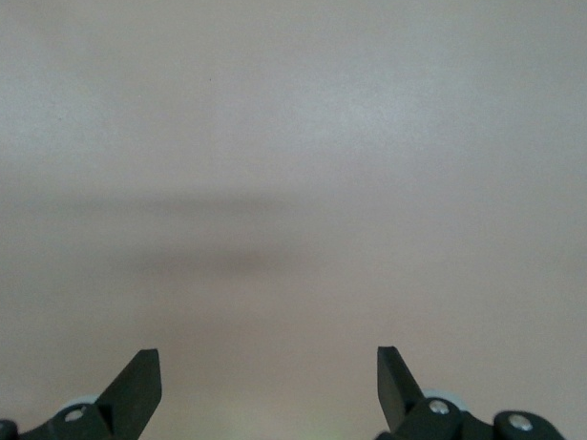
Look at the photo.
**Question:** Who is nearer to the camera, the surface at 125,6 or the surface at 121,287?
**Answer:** That's the surface at 125,6.

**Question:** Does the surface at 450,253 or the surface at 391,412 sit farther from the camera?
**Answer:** The farther one is the surface at 450,253.

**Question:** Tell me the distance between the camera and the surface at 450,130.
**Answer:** It's about 22.6 inches away.

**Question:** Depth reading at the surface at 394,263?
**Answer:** Approximately 24.3 inches.

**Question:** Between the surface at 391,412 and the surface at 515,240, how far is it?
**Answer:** Best guess: 23.0 inches.

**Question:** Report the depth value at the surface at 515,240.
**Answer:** It's roughly 23.7 inches from the lens.

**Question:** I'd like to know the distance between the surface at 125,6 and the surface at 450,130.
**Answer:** My estimate is 20.9 inches.

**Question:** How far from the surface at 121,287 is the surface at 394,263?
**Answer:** Approximately 18.4 inches.

